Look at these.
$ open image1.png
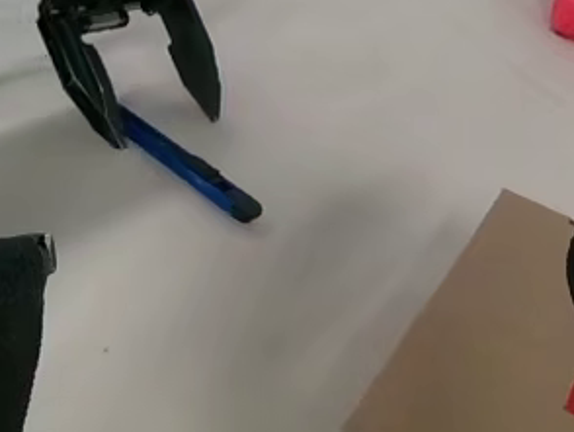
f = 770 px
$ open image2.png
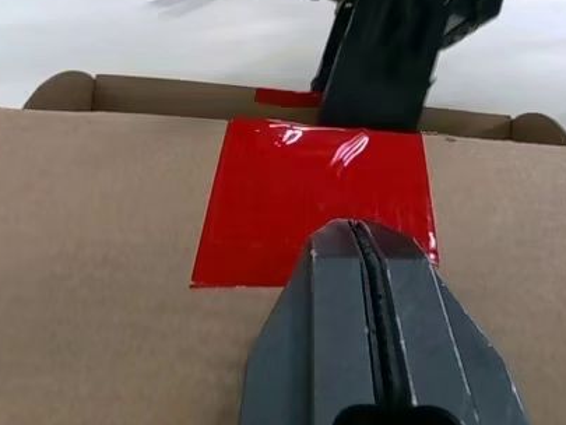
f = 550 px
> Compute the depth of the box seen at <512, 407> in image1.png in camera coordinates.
Approximately 21.5 centimeters.
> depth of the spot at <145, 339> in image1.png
Approximately 29.3 centimeters.
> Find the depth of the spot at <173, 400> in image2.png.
Approximately 8.7 centimeters.
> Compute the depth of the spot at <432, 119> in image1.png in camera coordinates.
Approximately 47.2 centimeters.
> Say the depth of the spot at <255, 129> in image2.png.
Approximately 12.6 centimeters.
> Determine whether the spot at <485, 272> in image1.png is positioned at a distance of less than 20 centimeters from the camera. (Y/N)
N.
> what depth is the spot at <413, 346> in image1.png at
Approximately 22.8 centimeters.
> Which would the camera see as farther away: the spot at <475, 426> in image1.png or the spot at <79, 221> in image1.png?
The spot at <79, 221> in image1.png.
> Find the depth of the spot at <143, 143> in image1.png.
Approximately 39.0 centimeters.
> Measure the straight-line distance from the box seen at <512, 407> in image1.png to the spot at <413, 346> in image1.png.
Approximately 3.2 centimeters.
